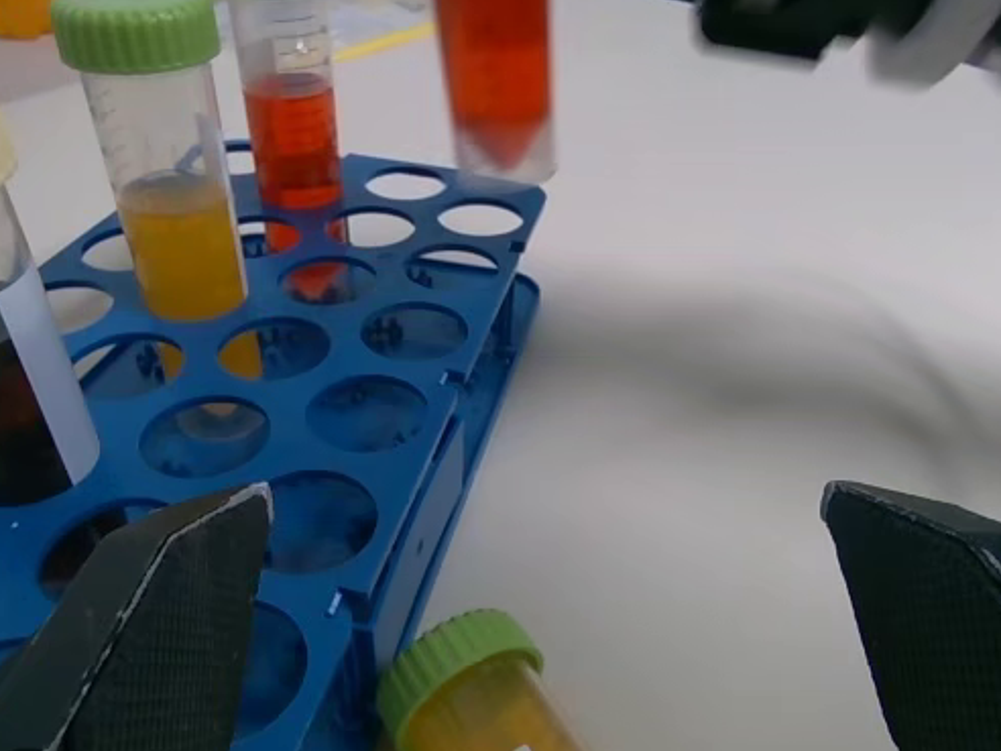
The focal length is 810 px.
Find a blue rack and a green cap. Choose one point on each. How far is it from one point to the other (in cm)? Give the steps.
Blue rack: at (363, 422), depth ≈ 19.8 cm
Green cap: at (470, 640), depth ≈ 15.9 cm
Gap in the image plane ≈ 5.1 cm
Depth gap = 19.8 - 15.9 = 3.9 cm
Total distance = √(gap in the image plane² + depth gap²) = √(5.1² + 3.9²) = 6.4 cm
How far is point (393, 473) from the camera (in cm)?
17.0
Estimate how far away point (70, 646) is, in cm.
6.2
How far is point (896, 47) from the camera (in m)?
0.183
